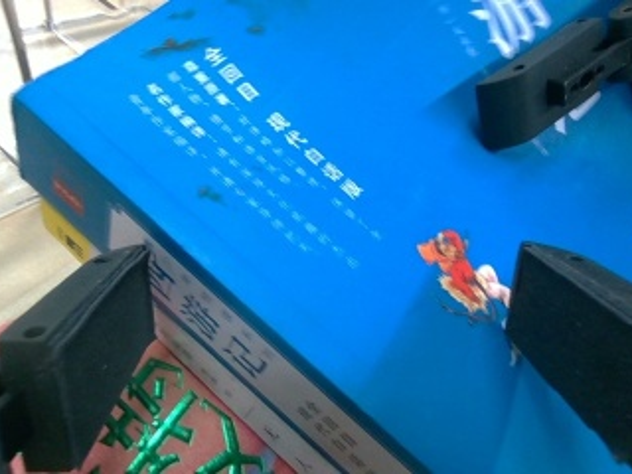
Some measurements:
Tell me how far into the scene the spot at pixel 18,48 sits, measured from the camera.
0.135 meters
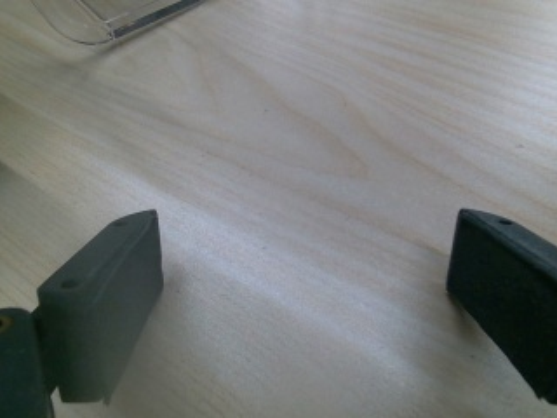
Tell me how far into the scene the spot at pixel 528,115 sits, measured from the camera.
0.132 meters
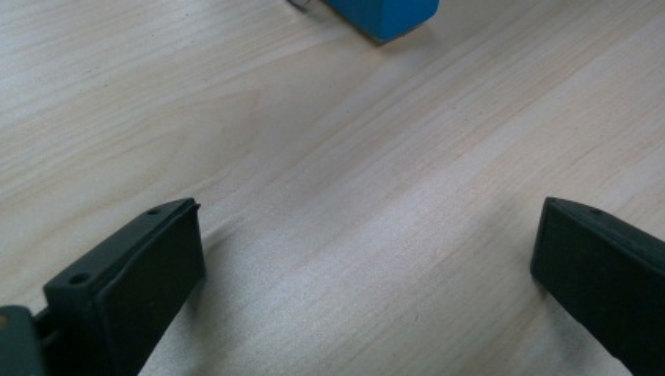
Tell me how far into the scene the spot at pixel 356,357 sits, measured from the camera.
0.088 meters
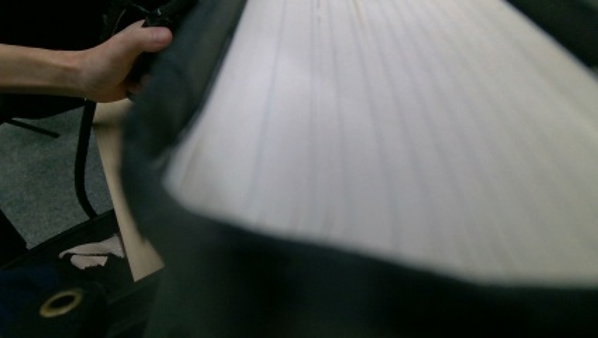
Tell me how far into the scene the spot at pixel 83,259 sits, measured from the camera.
0.318 meters
